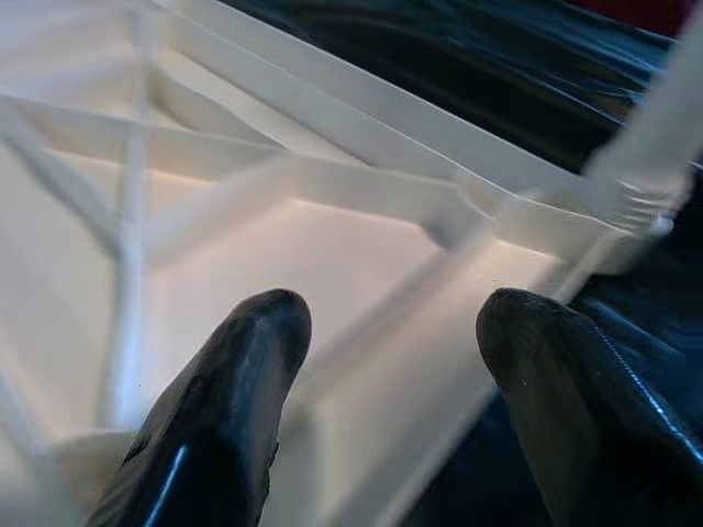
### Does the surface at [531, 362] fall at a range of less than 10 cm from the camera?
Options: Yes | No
Yes

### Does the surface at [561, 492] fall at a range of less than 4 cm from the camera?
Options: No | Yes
No

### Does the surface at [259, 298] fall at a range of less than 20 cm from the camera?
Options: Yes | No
Yes

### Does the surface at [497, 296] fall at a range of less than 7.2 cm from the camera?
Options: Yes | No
No

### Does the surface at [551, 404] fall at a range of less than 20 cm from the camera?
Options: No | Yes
Yes

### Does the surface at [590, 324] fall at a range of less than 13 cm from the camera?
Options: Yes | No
Yes

